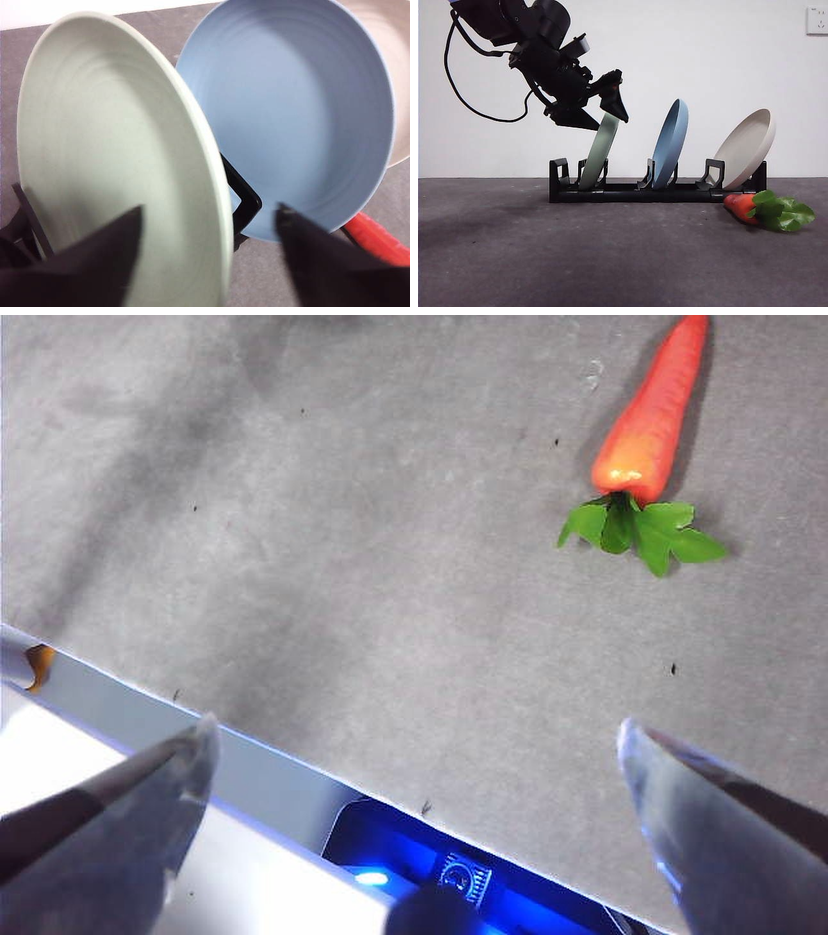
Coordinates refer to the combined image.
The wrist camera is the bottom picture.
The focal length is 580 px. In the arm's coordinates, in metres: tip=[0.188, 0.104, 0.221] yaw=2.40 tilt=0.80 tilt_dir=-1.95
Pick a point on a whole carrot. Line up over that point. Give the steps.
Whole carrot: pixel (649, 412)
Where the gripper would land: (555, 803)
Gap right in the picture ≈ 0.075 m
Gap up in the picture ≈ 0.210 m
Picture right, in the arm's axes = (cos(yaw), sin(yaw)) = (cos(2.40), sin(2.40)) = (-0.737, 0.675)
Picture up, in the arm's axes = (-sin(yaw), cos(yaw)) = (-0.675, -0.737)
Move = gap right × picture right + gap up × picture up = 0.075 × (-0.737, 0.675) + 0.210 × (-0.675, -0.737) = (-0.197, -0.104) m
Goal = tip + move = (0.188, 0.104) + (-0.197, -0.104) = (-0.009, 0.000) m
Length of the move = √((-0.197)² + (-0.104)²) = 0.223 m
Lined up before moving (within 0.02 m)? 0.223 ≥ 0.02, so no
